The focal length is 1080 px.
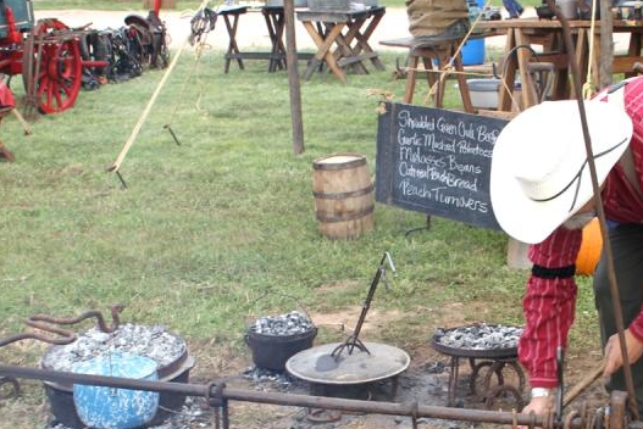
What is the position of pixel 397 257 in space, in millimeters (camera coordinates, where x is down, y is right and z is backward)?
(282, 493, -7010)

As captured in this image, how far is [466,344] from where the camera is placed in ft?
16.0

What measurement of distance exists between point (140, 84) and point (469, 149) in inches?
395

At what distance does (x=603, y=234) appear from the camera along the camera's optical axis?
7.43ft

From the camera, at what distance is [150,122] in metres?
12.7

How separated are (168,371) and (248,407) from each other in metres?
0.39

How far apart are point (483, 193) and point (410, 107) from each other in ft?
2.61

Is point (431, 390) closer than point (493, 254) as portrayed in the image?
Yes

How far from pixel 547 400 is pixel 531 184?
713 mm

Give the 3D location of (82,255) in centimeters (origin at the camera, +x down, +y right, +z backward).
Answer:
(28, -158, -737)

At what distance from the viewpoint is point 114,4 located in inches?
1190

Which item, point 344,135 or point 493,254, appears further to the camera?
point 344,135

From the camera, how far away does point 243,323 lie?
594cm

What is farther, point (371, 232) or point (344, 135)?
point (344, 135)

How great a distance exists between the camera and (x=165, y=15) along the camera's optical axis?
27.2 metres

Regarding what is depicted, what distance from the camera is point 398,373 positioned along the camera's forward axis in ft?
15.4

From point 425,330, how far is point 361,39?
11103 mm

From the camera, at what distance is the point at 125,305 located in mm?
6270

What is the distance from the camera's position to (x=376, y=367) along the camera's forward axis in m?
4.77

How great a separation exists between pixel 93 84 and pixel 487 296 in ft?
35.7

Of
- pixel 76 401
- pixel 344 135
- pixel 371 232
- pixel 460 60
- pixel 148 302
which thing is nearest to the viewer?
pixel 76 401

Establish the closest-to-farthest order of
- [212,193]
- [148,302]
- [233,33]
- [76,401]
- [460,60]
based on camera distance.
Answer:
[76,401]
[148,302]
[212,193]
[460,60]
[233,33]

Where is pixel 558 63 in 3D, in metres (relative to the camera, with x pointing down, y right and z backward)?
(-1.35, 2.12, -9.67)
